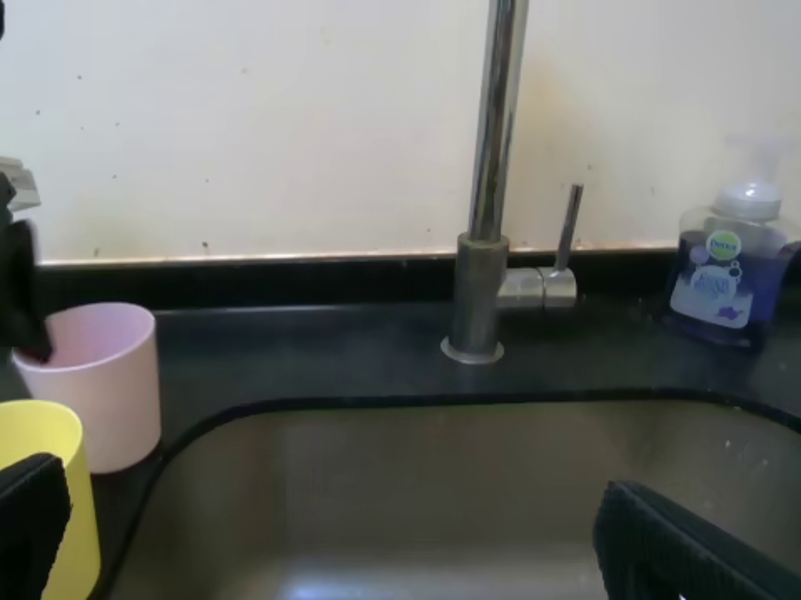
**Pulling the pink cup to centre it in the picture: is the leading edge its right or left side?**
right

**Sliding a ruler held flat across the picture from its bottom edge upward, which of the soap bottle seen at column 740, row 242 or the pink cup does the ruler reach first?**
the pink cup

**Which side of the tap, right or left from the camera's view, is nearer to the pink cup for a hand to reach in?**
left

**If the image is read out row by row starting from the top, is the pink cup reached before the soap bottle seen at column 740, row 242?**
no

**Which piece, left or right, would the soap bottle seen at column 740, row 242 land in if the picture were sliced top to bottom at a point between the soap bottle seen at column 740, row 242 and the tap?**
right

